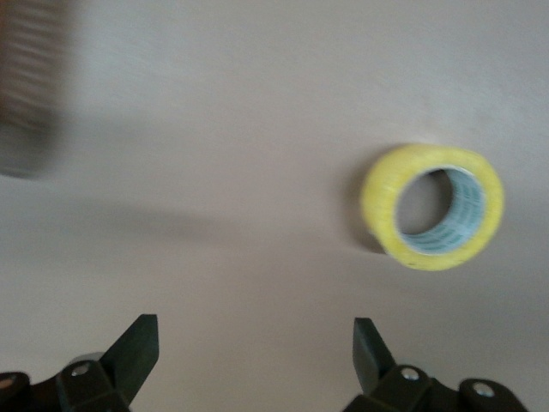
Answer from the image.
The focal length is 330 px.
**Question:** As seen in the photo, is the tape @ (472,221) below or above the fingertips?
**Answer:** In the photo, the tape @ (472,221) is above the fingertips.

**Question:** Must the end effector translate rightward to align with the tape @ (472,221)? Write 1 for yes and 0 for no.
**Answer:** 1

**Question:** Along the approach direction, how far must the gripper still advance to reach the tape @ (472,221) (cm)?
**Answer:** 14.3 centimetres from the fingertips.

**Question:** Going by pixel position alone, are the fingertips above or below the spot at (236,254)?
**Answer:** In the picture, the fingertips are below the spot at (236,254).

